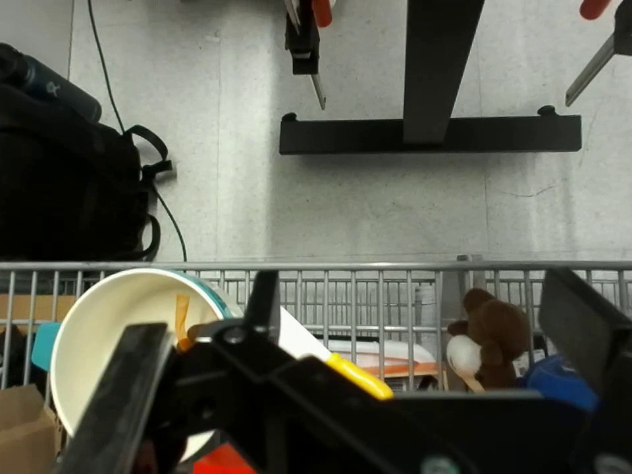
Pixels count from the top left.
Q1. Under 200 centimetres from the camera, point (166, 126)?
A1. Yes.

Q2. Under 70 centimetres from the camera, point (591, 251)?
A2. No.

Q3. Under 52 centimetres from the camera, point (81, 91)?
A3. No.

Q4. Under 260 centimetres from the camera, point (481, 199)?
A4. Yes.

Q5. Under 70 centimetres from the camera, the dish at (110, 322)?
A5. Yes.

